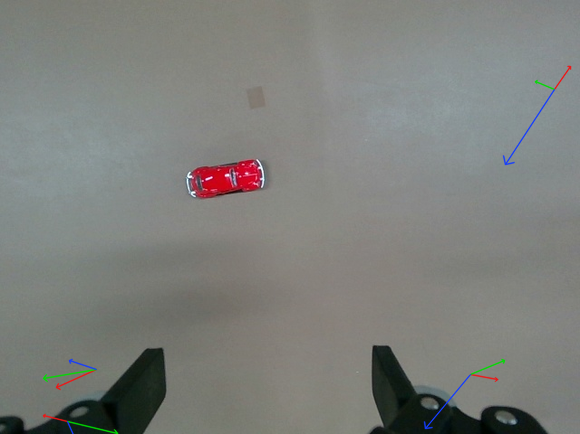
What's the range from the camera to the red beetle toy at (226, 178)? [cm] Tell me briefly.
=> Around 52.0 cm.
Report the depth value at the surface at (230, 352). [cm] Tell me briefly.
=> About 58.7 cm from the camera.
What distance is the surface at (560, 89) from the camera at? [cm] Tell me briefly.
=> It's 51.7 cm away.
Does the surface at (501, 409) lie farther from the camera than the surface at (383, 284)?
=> No.
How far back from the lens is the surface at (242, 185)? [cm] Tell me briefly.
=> Close to 52.5 cm.
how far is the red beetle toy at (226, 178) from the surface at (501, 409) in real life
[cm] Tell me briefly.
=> That's roughly 46.4 cm.
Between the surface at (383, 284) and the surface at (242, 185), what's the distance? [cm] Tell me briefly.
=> About 27.2 cm, straight-line.
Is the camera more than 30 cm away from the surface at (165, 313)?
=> Yes.
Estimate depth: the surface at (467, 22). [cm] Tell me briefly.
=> Around 50.4 cm.
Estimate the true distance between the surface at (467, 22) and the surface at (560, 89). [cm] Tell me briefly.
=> They're about 17.1 cm apart.
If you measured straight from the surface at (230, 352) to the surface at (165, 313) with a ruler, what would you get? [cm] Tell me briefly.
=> That's roughly 12.6 cm.
